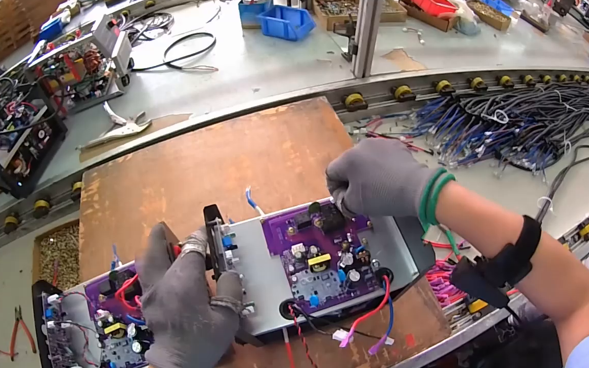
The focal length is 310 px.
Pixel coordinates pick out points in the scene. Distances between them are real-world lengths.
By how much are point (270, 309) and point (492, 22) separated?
139.1 cm

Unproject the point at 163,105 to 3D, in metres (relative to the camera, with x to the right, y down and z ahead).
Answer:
(-0.338, -0.207, 0.743)

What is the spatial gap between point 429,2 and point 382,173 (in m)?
0.984

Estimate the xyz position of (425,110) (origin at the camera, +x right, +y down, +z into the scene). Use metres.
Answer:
(0.347, -0.206, 0.781)

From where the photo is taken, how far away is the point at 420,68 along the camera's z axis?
0.809 m

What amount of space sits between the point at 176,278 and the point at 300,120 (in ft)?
1.635

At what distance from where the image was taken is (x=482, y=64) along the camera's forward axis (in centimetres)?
84.9

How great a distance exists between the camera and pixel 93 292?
1.123ft

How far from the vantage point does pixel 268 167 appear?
62.3cm

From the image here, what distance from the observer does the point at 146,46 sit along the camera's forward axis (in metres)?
0.950

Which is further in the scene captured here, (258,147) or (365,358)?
(258,147)

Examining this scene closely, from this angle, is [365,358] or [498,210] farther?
[365,358]

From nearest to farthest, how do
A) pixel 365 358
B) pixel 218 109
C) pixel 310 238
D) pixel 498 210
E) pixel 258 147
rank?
pixel 498 210 < pixel 310 238 < pixel 365 358 < pixel 258 147 < pixel 218 109

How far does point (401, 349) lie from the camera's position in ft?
1.368

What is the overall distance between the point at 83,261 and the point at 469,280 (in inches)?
26.87

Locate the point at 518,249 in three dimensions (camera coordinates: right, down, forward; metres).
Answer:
(0.200, 0.054, 0.224)

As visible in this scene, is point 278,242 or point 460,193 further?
point 278,242

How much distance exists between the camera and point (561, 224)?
0.599 metres

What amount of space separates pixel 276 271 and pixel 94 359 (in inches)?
11.28

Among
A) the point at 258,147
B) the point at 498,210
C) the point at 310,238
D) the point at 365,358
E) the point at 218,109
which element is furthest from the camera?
the point at 218,109

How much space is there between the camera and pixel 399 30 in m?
0.931

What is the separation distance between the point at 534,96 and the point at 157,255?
3.843ft

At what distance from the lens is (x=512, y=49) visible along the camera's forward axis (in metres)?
0.975
